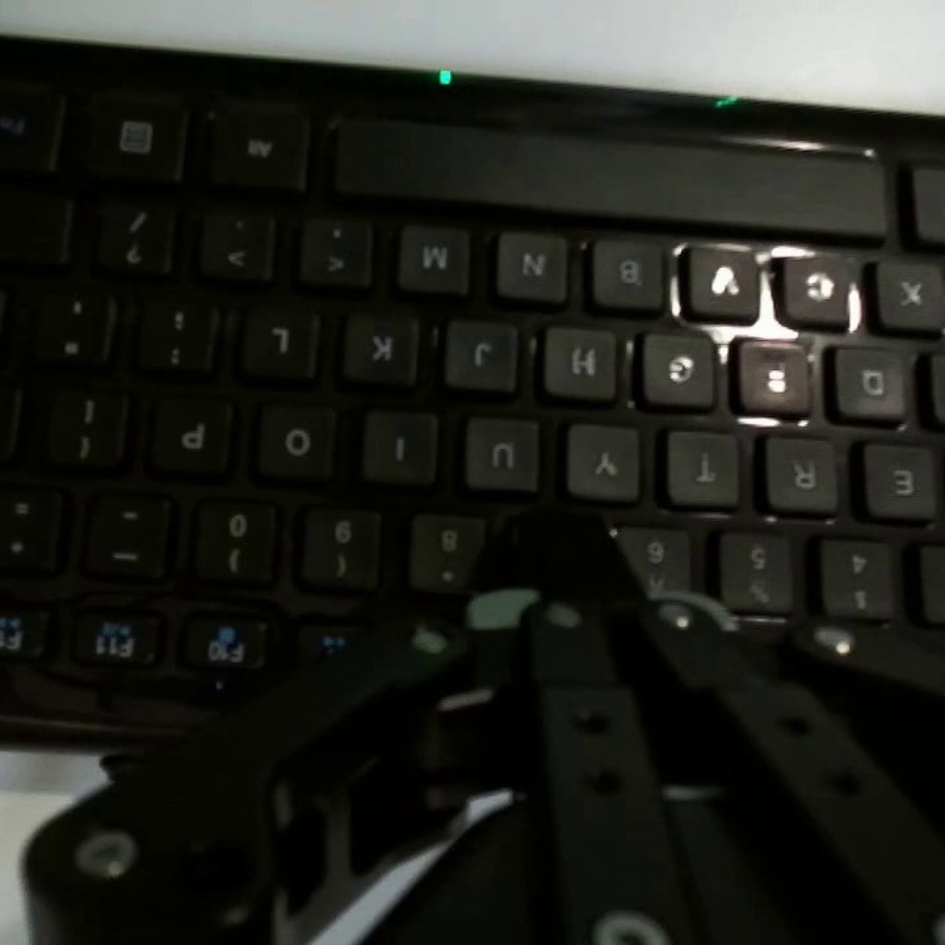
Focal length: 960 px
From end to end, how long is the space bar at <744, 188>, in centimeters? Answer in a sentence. The actual length of the space bar at <744, 188> is close to 11.0 centimeters.
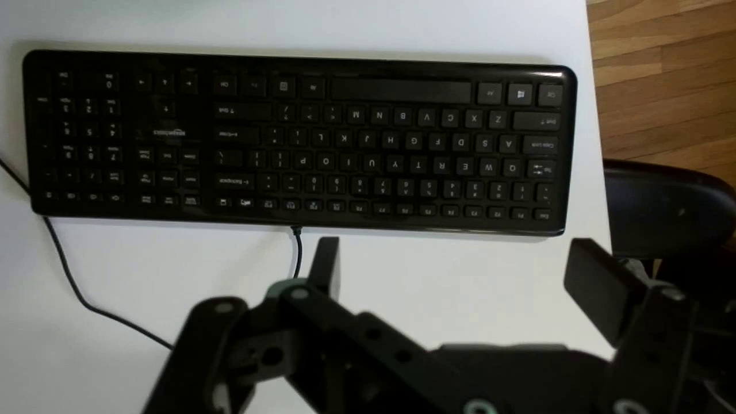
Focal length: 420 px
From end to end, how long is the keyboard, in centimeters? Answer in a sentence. The actual length of the keyboard is close to 44.8 centimeters.
